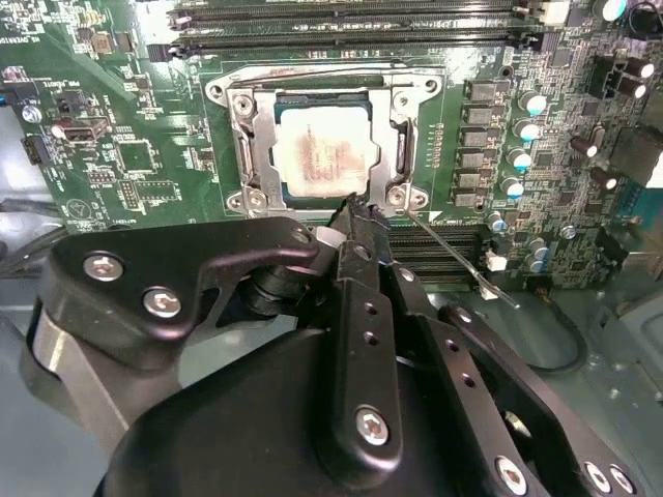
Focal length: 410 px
the cpu cover at (253, 145) depth (from camera) (mm) = 188
viewer distance to the surface at (34, 192) (mm) = 227
measured depth of the surface at (286, 44) (mm) = 168
depth separation the surface at (506, 479) to the surface at (159, 147) (mm) = 133
distance from camera to the surface at (470, 51) (mm) = 170
